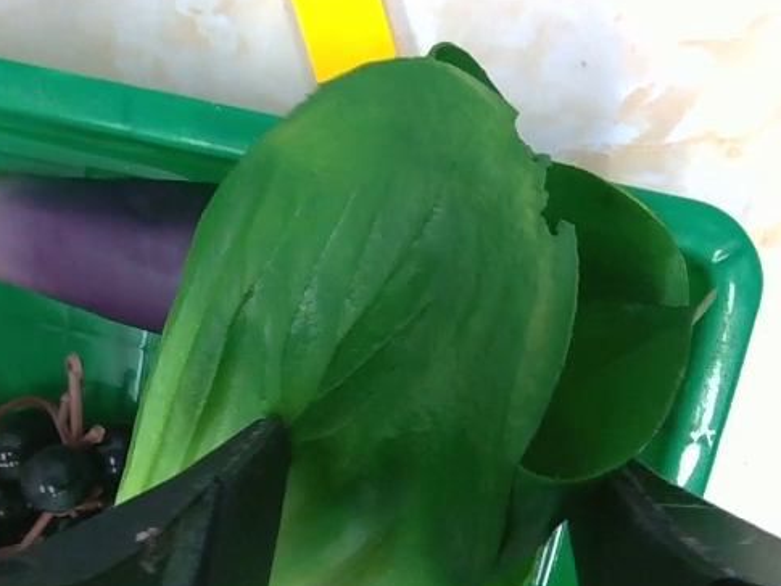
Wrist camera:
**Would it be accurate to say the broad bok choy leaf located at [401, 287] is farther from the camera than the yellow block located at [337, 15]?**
no

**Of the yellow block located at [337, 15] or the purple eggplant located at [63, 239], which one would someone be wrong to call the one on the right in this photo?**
the purple eggplant

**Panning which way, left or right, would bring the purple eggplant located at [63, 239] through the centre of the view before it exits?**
left

